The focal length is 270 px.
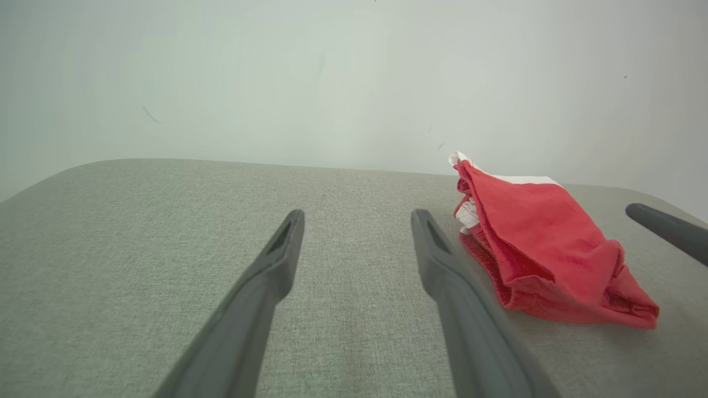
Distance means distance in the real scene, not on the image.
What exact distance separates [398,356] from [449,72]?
479 mm

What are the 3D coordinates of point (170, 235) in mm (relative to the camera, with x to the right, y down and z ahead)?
(-155, 37, 230)

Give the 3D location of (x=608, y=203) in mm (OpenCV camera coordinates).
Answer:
(384, 18, 388)

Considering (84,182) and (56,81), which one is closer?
(84,182)

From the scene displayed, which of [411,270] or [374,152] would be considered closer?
[411,270]

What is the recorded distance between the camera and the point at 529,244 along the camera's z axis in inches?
7.35

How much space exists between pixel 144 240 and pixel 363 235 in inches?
7.34

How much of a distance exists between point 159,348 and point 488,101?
590 mm

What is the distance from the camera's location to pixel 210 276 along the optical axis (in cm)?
19.7

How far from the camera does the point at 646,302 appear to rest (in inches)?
7.14

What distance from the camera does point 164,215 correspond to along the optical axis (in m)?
0.254

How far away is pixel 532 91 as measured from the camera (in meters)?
0.516

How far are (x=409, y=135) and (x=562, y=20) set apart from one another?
0.337 m

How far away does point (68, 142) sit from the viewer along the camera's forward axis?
0.482 m

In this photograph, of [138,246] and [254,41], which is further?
[254,41]

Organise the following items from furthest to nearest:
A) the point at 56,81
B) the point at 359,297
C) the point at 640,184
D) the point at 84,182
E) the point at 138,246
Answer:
the point at 640,184 > the point at 56,81 > the point at 84,182 > the point at 138,246 > the point at 359,297

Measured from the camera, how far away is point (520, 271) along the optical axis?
0.569 ft

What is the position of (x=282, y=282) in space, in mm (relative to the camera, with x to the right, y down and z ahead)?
(-21, 28, 83)

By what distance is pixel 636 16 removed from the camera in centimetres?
46.3

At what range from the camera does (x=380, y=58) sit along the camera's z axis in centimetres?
46.6

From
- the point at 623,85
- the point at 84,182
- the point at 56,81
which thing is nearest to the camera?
the point at 84,182

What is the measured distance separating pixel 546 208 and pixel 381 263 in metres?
0.144

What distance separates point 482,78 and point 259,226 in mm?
479
